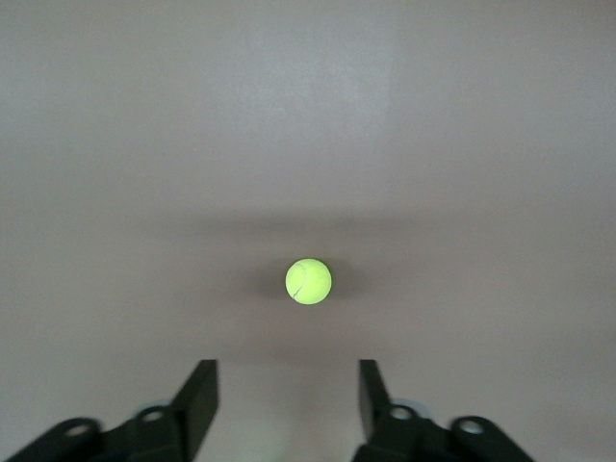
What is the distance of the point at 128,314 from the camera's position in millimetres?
591

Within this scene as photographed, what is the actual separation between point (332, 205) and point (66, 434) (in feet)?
1.53

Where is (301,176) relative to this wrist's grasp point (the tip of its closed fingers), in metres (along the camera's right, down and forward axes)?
(-0.003, -0.147, 0.376)

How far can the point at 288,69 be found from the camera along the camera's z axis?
0.51 metres

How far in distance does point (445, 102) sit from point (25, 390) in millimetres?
808

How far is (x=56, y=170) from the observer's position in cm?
53.8

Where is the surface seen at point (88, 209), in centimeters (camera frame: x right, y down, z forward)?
(-33.2, -3.9, 55.2)

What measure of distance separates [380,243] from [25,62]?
555 millimetres

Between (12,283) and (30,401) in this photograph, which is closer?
(12,283)

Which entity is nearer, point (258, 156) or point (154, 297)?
point (258, 156)

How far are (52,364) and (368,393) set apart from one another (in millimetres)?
677

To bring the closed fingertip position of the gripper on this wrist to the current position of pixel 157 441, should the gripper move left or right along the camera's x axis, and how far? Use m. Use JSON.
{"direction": "left", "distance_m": 0.028}

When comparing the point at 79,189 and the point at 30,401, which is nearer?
the point at 79,189

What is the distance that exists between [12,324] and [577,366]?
3.029ft

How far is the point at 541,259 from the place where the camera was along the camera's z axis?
1.866ft

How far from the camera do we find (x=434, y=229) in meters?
0.56

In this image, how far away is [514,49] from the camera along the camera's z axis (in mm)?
500

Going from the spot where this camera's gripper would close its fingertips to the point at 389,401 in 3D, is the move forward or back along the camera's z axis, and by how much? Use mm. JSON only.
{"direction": "back", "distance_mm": 36}

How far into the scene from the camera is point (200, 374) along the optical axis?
163mm

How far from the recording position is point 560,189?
0.54 m

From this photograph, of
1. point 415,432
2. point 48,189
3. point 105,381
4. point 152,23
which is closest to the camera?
point 415,432

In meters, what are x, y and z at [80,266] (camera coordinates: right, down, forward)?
(-0.356, 0.048, 0.572)

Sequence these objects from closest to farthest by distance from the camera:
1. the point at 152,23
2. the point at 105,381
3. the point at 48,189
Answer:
the point at 152,23 < the point at 48,189 < the point at 105,381

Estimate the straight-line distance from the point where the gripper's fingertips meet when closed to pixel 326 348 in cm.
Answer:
45.8

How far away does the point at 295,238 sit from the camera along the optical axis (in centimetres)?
56.2

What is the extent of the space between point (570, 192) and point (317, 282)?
397mm

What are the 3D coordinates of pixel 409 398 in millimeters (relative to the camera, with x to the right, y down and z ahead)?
(166, 276, 625)
